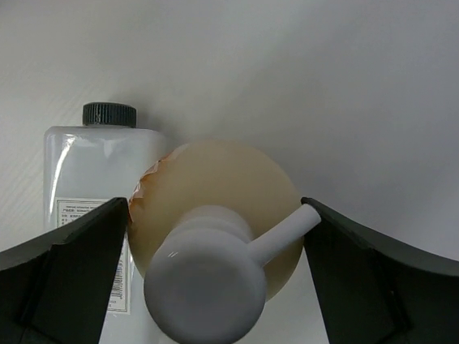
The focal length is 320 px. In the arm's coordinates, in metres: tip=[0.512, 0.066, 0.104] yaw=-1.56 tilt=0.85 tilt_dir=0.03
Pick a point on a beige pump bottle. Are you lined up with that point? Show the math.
Beige pump bottle: pixel (212, 180)
Spot straight below the gripper: (211, 204)
Offset right in the image: about 0.001 m
Offset up in the image: about 0.013 m
Image right, in the arm's axes = (cos(yaw), sin(yaw)) = (cos(-1.56), sin(-1.56)) = (0.011, -1.000)
Image up, in the arm's axes = (-sin(yaw), cos(yaw)) = (1.000, 0.011)
Move = offset right * image right + offset up * image up = 0.001 * (0.011, -1.000) + 0.013 * (1.000, 0.011) = (0.013, -0.001) m
Target = tip + move = (0.512, 0.066) + (0.013, -0.001) = (0.525, 0.065) m
Distance to move = sqrt(0.013^2 + (-0.001)^2) = 0.013 m
Lined up (within 0.02 m)? 0.013 < 0.02, so yes
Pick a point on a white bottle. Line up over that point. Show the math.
White bottle: pixel (90, 168)
Spot straight below the gripper: (211, 204)
Offset right in the image: about -0.079 m
Offset up in the image: about 0.016 m
Image right, in the arm's axes = (cos(yaw), sin(yaw)) = (cos(-1.56), sin(-1.56)) = (0.011, -1.000)
Image up, in the arm's axes = (-sin(yaw), cos(yaw)) = (1.000, 0.011)
Move = offset right * image right + offset up * image up = -0.079 * (0.011, -1.000) + 0.016 * (1.000, 0.011) = (0.015, 0.079) m
Target = tip + move = (0.512, 0.066) + (0.015, 0.079) = (0.527, 0.145) m
Distance to move = sqrt(0.015^2 + 0.079^2) = 0.080 m
Lined up before moving (within 0.02 m)? 0.080 >= 0.02, so no
